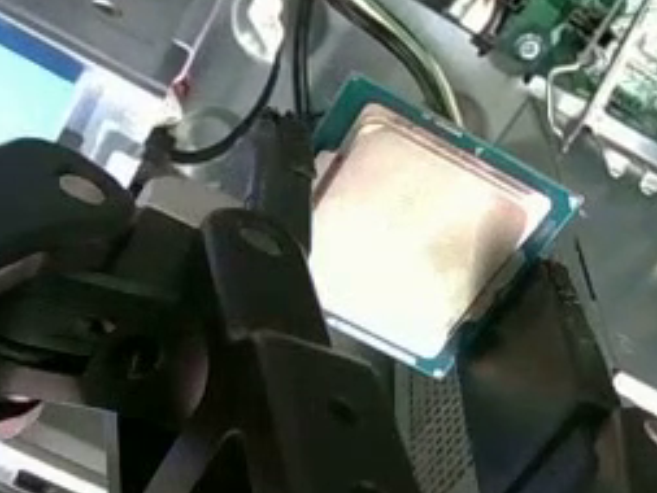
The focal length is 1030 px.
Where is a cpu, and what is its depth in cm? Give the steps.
Location: (432, 234)
Edge pixels: (353, 334), (466, 136)
Apparent size = √((466 - 353)² + (334 - 136)²) = 228 px
Real size ≈ 3.5 cm
Depth = focal length · real size / apparent size = 1030 · 3.5 / 228 = 15.8 cm
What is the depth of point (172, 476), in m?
0.098
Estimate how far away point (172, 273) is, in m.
0.110
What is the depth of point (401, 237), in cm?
14.9
